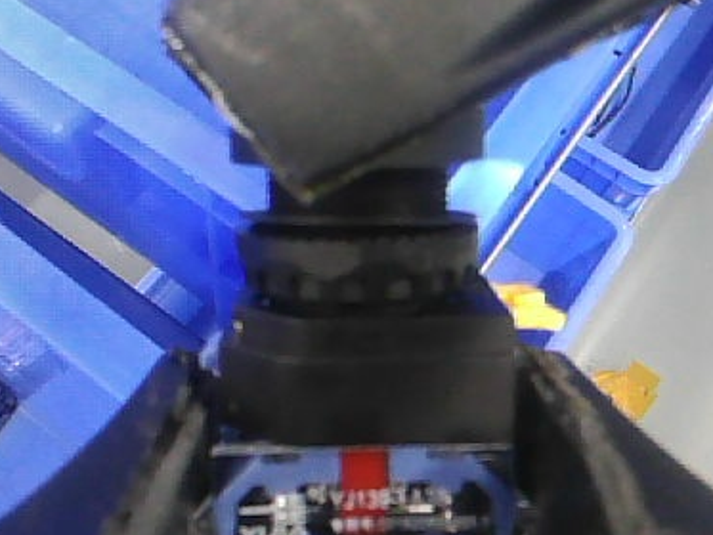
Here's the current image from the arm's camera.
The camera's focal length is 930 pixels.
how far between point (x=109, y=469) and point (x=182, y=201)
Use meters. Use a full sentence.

Taking depth into account, point (x=109, y=469) and point (x=182, y=201) are 0.198 meters apart.

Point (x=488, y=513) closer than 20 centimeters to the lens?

yes

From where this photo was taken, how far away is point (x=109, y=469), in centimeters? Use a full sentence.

The camera is separated from point (x=109, y=469) by 8.9 centimeters.

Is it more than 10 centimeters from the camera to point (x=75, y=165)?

yes

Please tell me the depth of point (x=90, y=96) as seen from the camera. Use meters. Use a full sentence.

The z-distance from the camera to point (x=90, y=96) is 0.247 meters.

